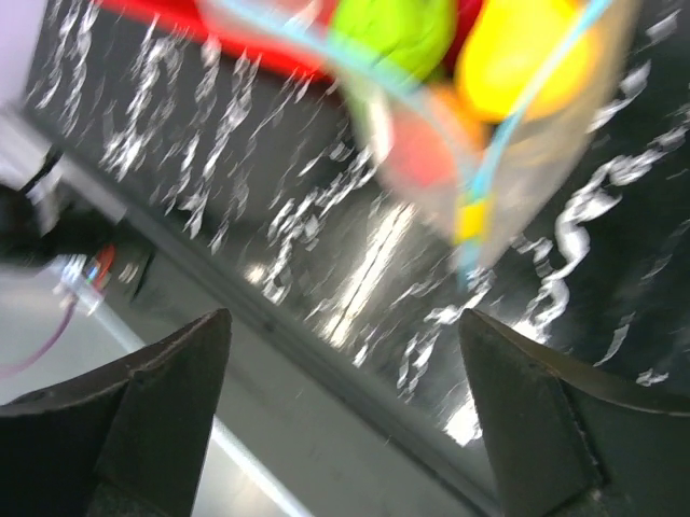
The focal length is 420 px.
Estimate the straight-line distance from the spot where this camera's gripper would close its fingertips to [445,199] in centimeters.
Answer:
16.8

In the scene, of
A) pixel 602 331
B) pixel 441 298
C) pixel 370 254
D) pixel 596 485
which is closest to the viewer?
pixel 596 485

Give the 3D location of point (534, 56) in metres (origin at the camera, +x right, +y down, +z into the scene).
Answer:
(0.094, -0.105, 0.213)

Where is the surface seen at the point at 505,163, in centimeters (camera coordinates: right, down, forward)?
(9.9, -6.3, 26.7)

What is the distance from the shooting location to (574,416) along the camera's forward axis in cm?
7.5

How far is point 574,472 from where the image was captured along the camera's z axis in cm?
7.6

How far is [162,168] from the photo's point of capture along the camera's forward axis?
471 millimetres

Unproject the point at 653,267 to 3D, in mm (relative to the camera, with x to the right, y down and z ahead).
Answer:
(198, 3, 272)

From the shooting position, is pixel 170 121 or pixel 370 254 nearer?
pixel 370 254

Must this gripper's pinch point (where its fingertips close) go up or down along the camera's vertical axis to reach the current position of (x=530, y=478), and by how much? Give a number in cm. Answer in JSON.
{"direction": "down", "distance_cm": 2.9}

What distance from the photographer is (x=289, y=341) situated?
0.400 metres

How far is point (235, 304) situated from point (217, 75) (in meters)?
0.235

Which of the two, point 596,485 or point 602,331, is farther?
point 602,331

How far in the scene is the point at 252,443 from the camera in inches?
16.48

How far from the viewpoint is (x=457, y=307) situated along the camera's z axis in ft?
1.080

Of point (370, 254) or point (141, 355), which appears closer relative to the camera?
point (141, 355)

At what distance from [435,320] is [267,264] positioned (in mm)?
169

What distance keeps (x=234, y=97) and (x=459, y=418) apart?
0.364 meters

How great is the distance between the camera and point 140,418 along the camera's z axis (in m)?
0.086

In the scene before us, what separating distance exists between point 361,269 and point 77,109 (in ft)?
1.475

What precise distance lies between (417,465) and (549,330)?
15.4 centimetres

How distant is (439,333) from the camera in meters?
0.336

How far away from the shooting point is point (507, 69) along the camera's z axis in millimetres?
220

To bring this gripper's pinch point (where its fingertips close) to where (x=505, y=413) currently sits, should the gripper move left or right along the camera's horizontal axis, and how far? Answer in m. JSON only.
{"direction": "right", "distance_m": 0.042}

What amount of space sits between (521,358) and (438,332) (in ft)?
0.792

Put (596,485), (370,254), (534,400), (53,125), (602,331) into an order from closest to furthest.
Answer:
(596,485), (534,400), (602,331), (370,254), (53,125)

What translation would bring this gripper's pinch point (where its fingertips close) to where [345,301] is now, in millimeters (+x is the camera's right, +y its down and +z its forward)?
(-2, 14, 223)
